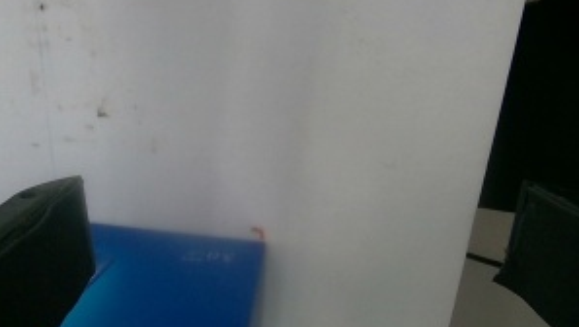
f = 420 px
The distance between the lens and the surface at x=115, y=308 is 217 millimetres.
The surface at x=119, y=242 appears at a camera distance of 283 millimetres.
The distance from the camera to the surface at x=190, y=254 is 278 millimetres.
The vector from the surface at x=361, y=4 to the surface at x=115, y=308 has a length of 222 millimetres.
